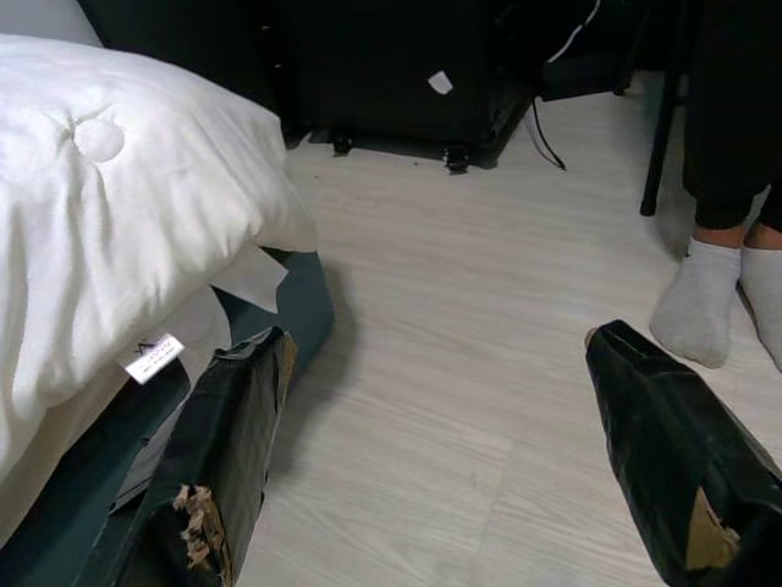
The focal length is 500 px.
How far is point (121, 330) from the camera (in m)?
0.333
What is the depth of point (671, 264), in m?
0.804
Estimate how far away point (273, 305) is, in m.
0.486
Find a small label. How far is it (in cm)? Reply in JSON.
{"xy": [144, 360], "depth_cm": 35.1}
